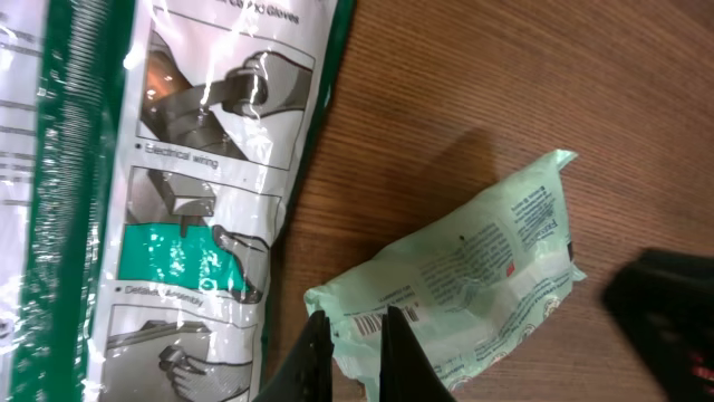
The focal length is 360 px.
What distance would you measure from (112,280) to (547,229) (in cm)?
16.4

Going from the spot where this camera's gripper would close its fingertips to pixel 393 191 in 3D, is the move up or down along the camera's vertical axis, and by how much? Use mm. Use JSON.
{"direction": "up", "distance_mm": 38}

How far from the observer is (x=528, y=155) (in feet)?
0.585

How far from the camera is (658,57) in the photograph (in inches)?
7.70

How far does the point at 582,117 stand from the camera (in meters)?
0.186

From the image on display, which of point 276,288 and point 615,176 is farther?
point 615,176

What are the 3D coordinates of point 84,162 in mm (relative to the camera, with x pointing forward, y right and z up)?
(108, -82, 12)

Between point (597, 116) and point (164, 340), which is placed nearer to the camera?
point (164, 340)

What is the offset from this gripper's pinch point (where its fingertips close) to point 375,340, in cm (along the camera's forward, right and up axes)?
(3.5, 0.7, -1.6)

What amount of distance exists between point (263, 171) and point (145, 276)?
0.053 metres

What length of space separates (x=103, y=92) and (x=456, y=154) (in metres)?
0.134

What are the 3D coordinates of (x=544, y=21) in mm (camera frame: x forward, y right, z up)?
(166, 86, 83)

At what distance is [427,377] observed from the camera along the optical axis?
0.210 feet

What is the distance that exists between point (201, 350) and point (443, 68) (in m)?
0.145

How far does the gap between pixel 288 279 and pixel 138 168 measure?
2.71 inches

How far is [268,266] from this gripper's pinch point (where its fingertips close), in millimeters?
46

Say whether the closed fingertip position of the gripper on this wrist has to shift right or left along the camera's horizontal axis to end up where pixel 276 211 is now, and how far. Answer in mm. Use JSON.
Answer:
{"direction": "left", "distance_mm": 28}

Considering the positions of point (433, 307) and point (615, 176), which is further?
point (615, 176)

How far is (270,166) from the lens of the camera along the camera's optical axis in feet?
0.393

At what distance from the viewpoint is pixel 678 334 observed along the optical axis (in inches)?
4.12

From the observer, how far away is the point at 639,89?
0.196 meters

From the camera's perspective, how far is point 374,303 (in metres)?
0.135

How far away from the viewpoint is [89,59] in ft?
0.336

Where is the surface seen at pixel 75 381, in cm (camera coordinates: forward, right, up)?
(12.0, -9.5, -6.0)

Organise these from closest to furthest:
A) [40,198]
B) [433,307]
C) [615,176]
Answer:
[40,198] < [433,307] < [615,176]

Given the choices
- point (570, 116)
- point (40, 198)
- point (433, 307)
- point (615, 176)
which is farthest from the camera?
point (615, 176)

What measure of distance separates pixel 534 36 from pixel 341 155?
0.352 ft
